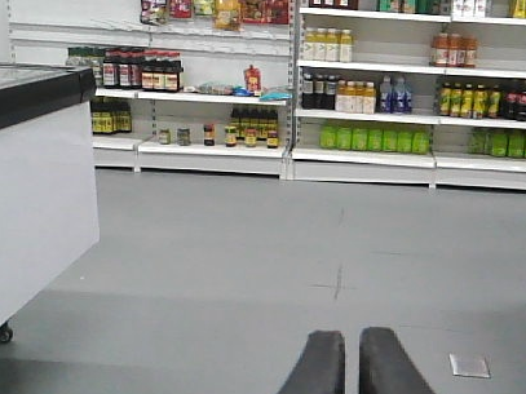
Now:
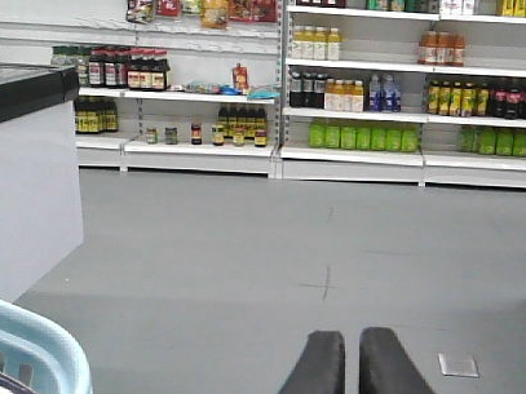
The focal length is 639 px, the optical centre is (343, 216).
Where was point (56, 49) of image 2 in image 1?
[71, 50]
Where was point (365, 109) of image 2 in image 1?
[376, 110]
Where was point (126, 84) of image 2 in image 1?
[139, 85]
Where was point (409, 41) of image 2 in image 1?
[420, 43]
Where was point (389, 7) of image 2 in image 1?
[401, 8]
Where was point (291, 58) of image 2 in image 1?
[303, 60]
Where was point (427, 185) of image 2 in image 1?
[437, 187]
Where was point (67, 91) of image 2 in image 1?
[84, 91]
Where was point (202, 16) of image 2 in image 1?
[215, 17]
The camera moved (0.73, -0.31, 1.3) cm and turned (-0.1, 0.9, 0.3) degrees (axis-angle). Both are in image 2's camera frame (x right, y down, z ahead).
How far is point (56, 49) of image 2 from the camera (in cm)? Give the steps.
In image 1: (71, 50)
Lens distortion: small
With the camera's turn undone = (71, 50) rotated by (0.1, -0.9, -0.3) degrees = (58, 49)
Parallax in x = 58 − 56 = 2 px, too small to triangulate
Depth ≈ 399.1 cm
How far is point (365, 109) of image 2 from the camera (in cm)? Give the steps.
In image 1: (376, 110)
Lens distortion: small
With the camera's turn undone = (376, 110) rotated by (0.1, -0.9, -0.3) degrees = (365, 109)
Parallax in x = 365 − 365 = 0 px, too small to triangulate
Depth ≈ 397.9 cm
